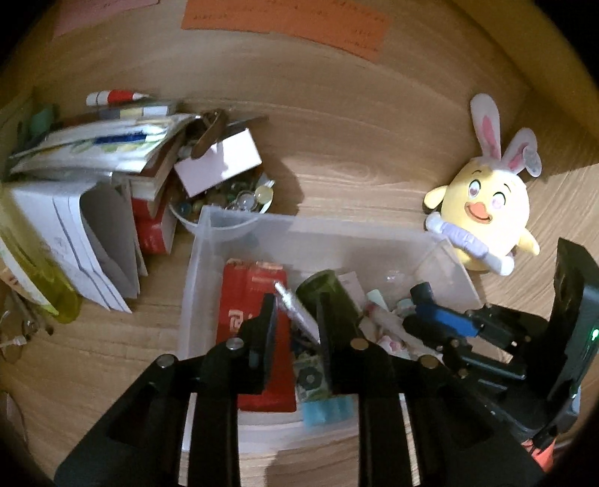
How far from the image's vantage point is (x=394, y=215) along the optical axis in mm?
366

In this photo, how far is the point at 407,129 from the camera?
264 mm

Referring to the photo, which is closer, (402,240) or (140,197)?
(140,197)

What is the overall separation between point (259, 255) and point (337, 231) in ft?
0.251

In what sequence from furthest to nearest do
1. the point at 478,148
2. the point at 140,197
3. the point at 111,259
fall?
the point at 478,148
the point at 140,197
the point at 111,259

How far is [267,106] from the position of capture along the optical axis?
217 millimetres

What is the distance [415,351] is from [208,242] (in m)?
0.210

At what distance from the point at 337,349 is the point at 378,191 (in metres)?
0.308

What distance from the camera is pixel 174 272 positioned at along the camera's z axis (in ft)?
0.681

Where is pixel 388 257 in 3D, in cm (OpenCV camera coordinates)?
(10.1, 1.8, 24.8)

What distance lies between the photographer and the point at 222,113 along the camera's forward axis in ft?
0.579

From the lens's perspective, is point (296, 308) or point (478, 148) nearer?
point (296, 308)

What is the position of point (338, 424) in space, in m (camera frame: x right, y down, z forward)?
(0.028, 0.128, 0.123)

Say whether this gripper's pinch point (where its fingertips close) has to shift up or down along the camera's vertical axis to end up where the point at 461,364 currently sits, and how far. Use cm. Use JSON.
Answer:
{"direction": "down", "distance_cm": 4.3}

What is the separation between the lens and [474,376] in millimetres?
93

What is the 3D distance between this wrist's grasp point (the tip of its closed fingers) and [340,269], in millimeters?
129

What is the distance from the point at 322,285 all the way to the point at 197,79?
0.235 meters

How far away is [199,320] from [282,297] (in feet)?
0.218

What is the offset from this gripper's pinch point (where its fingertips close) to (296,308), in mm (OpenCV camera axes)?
(-2, 15, 38)

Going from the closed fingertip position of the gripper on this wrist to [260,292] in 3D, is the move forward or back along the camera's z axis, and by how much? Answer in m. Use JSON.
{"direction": "forward", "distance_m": 0.049}

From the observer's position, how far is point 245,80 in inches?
7.43

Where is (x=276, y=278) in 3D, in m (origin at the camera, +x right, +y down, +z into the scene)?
(-0.020, 0.031, 0.195)

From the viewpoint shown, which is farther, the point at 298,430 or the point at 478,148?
the point at 478,148

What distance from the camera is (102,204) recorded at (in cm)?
10.6

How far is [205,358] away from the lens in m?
0.070

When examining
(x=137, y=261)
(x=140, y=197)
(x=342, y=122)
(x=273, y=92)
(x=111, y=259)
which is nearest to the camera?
(x=111, y=259)

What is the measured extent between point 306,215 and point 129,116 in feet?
0.813
